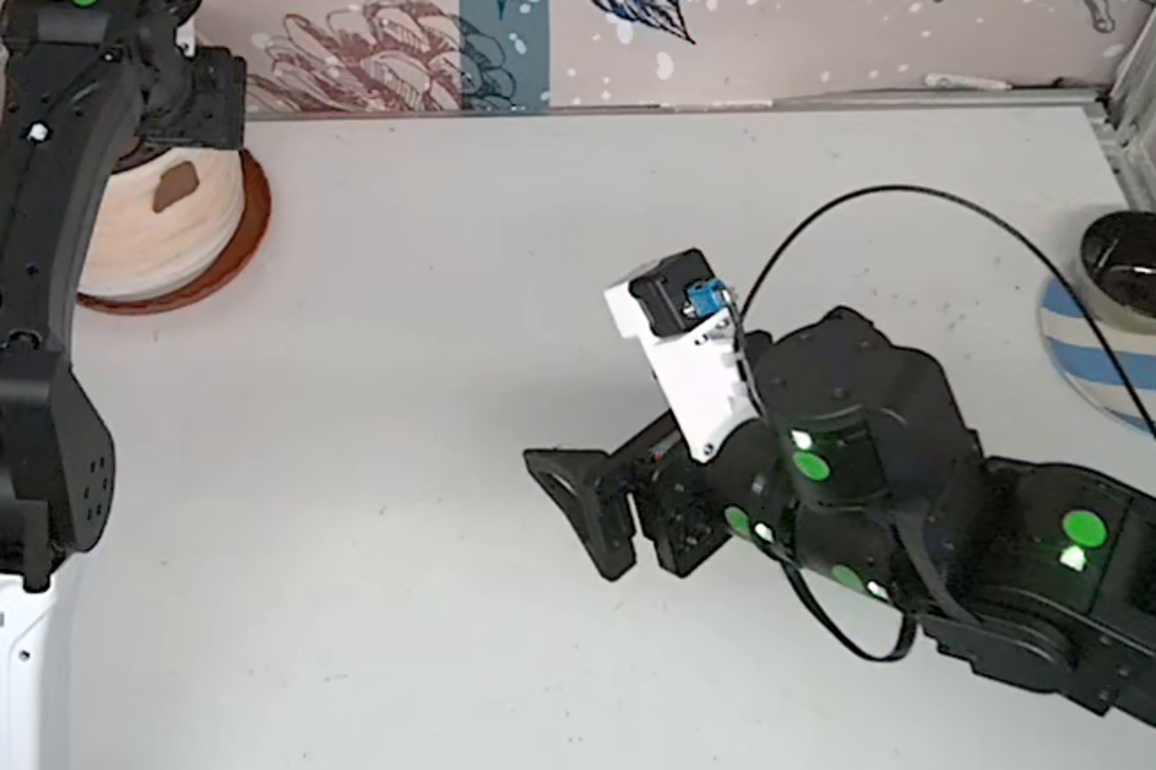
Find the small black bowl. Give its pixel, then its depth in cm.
(1144, 271), 107.8 cm
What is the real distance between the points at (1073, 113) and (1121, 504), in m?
0.853
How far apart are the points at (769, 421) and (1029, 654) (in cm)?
12.4
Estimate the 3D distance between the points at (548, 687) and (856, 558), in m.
0.402
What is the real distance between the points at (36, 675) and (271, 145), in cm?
66.1
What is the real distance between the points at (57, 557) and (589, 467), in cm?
26.1
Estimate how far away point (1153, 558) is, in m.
0.500
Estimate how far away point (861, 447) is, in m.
0.498
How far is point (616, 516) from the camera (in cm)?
60.5
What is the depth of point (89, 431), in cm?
62.8
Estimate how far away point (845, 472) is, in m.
0.504
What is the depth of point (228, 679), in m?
0.890
